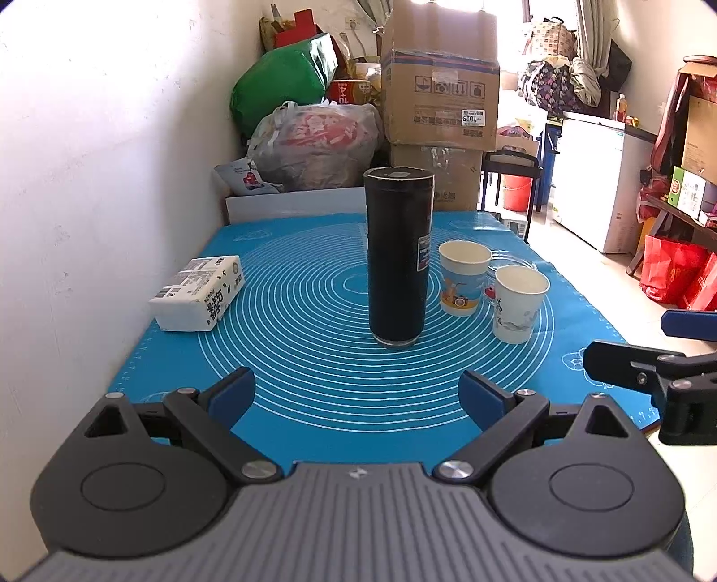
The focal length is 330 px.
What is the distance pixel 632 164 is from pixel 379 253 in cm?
196.6

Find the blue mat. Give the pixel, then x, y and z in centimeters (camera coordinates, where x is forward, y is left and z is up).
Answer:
(314, 358), at (35.7, 4.9, -7.1)

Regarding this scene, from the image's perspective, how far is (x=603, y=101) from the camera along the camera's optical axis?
61.83 inches

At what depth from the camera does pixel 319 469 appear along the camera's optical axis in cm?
6.0

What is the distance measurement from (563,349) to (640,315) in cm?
127.5

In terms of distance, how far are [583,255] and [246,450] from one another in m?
2.067

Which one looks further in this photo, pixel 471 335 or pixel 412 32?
pixel 412 32

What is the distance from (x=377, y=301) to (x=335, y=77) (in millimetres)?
1107

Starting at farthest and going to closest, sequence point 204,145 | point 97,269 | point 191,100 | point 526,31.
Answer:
point 526,31 > point 204,145 > point 191,100 > point 97,269

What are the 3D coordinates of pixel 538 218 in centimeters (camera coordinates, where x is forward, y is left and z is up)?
(216.8, -131.9, 55.6)

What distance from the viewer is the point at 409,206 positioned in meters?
0.282

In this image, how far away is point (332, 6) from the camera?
1.247 meters

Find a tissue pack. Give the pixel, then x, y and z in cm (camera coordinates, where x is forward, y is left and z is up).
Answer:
(197, 293), at (37.4, 19.7, 0.0)

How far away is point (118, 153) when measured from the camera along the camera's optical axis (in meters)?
0.330

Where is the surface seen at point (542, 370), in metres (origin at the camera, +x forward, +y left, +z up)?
(0.321, -0.202, -0.084)

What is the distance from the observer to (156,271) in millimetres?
451

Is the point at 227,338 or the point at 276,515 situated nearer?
the point at 276,515

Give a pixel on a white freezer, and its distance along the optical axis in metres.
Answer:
(596, 179), 1.576 metres

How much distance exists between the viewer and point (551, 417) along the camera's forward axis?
8.2 centimetres

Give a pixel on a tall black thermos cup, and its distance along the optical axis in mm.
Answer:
(398, 260), 309 mm

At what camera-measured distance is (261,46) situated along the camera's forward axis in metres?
1.096
